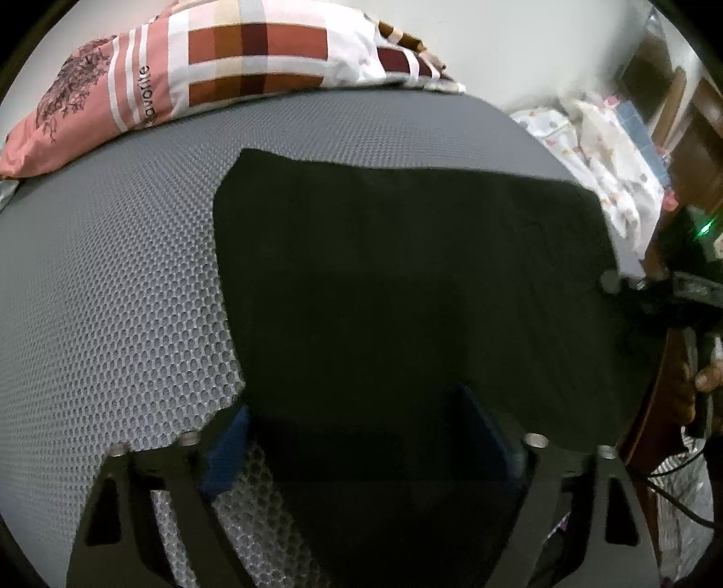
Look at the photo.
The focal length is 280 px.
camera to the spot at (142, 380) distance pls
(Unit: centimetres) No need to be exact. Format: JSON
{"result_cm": 11}
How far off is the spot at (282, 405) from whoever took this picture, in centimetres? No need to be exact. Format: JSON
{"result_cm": 11}
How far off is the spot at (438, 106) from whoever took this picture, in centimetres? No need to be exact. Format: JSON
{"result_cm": 34}
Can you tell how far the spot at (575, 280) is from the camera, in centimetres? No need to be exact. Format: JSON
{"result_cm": 17}
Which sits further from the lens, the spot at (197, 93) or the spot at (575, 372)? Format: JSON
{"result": "spot at (197, 93)"}
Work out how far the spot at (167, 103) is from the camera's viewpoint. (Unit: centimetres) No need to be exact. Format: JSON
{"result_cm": 18}
